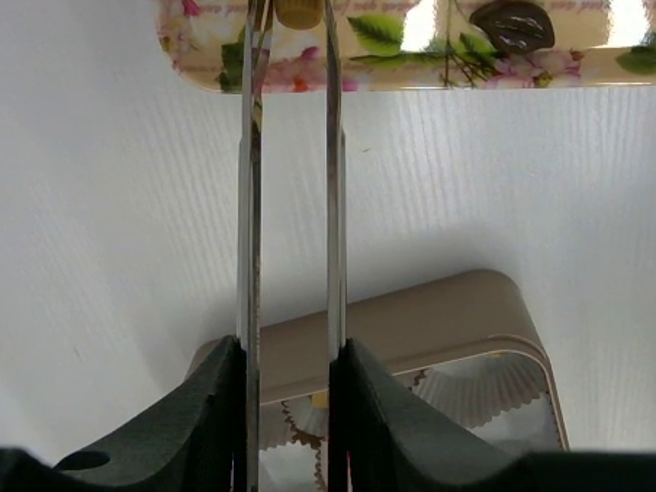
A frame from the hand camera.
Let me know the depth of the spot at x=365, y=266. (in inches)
The spot at x=365, y=266 sits about 11.1 inches away.
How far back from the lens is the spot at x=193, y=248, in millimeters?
Around 284 millimeters.
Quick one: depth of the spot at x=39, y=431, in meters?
I'd estimate 0.355 meters.
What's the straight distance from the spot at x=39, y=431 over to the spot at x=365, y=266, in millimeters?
244 millimeters or so.
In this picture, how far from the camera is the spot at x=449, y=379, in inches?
About 12.0 inches from the camera.
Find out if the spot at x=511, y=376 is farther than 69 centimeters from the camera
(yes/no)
no
